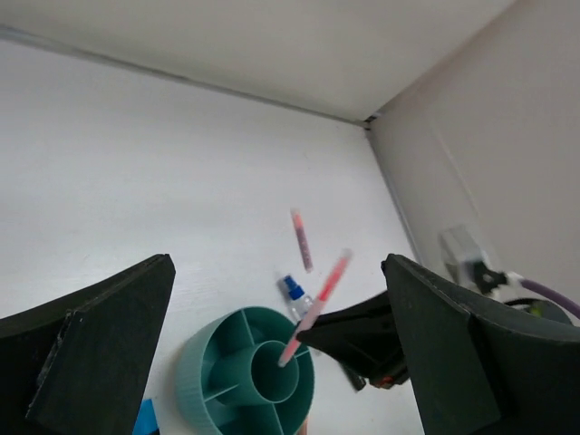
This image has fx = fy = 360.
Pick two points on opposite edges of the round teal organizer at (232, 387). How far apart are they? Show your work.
Actual size ≈ 15.9 cm
Opposite edges: (177, 371), (313, 371)
Size in the image = 313 - 177 = 136 px
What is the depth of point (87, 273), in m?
0.408
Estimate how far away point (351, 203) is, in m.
0.782
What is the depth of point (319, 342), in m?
0.322
